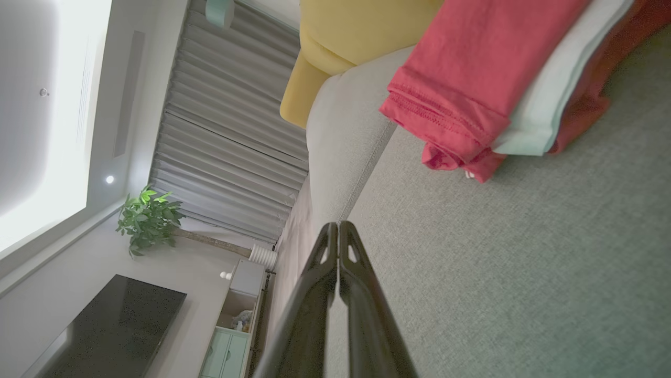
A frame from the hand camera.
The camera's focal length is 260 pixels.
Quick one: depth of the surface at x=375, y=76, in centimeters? About 67.3 cm.
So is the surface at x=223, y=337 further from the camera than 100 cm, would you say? Yep.
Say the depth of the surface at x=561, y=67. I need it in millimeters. About 116 mm.
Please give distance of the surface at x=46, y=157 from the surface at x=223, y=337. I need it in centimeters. About 231.4 cm.
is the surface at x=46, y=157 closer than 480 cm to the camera Yep.
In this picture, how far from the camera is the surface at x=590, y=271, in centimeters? About 10.9 cm.
